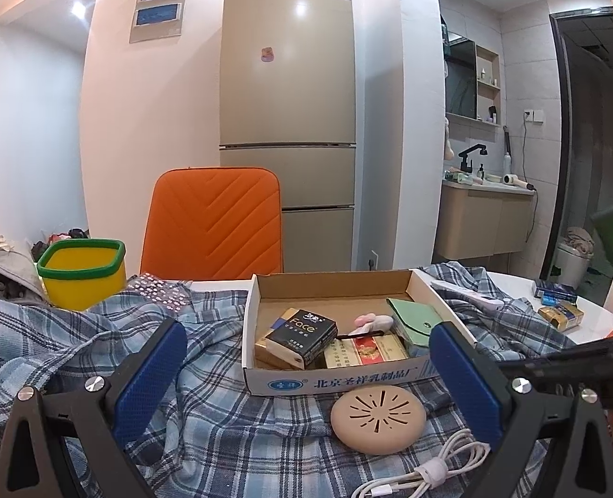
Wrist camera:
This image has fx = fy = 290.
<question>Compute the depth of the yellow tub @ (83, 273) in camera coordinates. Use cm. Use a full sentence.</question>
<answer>The range from the camera to the yellow tub @ (83, 273) is 29.5cm.</answer>
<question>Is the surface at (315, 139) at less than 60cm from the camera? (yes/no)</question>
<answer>No</answer>
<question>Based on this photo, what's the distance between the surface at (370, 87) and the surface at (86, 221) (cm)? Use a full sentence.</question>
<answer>The surface at (370, 87) and the surface at (86, 221) are 327.8cm apart.</answer>
